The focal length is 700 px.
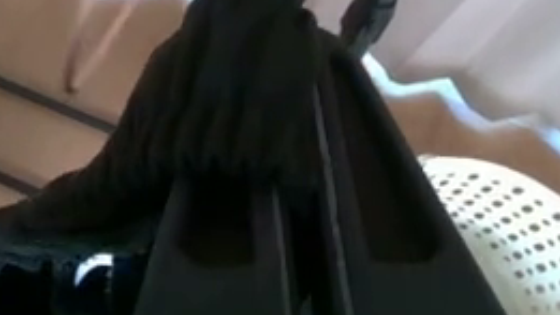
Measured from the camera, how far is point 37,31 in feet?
4.451

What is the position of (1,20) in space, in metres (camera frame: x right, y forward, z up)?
(-0.561, 1.348, 0.275)

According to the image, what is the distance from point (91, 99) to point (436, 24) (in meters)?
0.661

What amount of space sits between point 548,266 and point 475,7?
1.466ft

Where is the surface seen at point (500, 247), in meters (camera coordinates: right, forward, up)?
(0.387, 1.284, -0.155)

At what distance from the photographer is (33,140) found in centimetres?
129.1

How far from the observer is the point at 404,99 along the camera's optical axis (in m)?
1.458

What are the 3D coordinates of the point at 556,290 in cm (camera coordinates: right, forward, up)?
(45.4, 121.5, -21.5)

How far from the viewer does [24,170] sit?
127.1cm

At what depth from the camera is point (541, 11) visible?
1.145 metres

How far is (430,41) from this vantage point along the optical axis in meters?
1.273

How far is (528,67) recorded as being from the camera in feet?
4.186

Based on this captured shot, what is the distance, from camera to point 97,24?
138.8 centimetres

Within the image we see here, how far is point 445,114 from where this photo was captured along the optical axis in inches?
57.92
